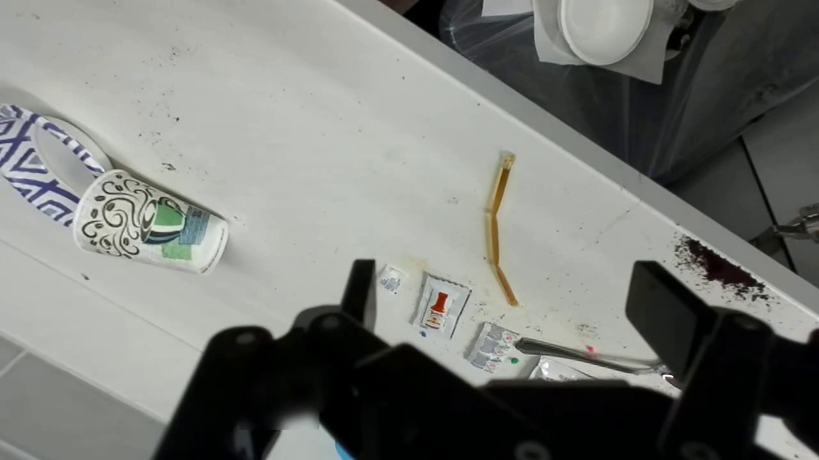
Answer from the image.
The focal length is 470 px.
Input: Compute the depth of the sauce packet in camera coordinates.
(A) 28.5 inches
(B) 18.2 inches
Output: (B) 18.2 inches
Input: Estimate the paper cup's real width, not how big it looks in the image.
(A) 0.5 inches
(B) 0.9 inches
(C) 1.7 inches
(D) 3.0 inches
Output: (D) 3.0 inches
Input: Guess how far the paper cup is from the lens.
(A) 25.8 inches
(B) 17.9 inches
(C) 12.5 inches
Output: (B) 17.9 inches
